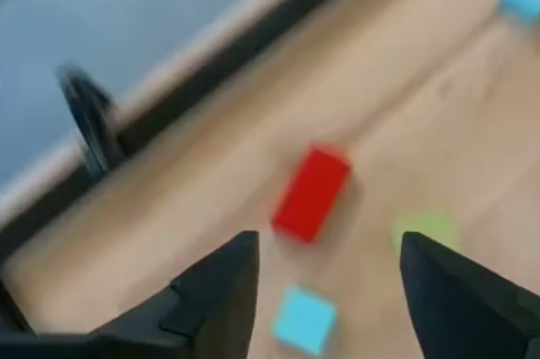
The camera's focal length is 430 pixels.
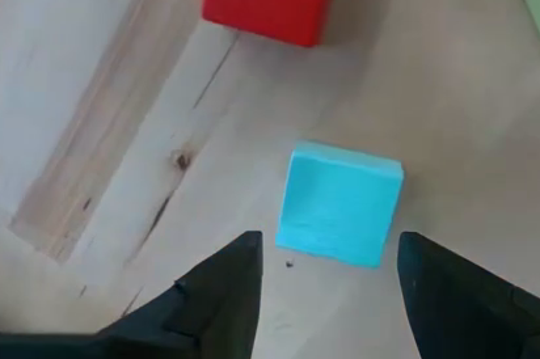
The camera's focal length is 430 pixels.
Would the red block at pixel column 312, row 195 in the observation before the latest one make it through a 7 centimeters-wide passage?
Yes.
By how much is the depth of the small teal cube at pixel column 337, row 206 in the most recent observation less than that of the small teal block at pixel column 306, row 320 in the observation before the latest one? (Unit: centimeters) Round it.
14 centimeters.
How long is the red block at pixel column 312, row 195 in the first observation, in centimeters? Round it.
About 6 centimeters.
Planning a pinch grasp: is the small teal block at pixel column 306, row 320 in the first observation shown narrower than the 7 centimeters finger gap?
Yes.
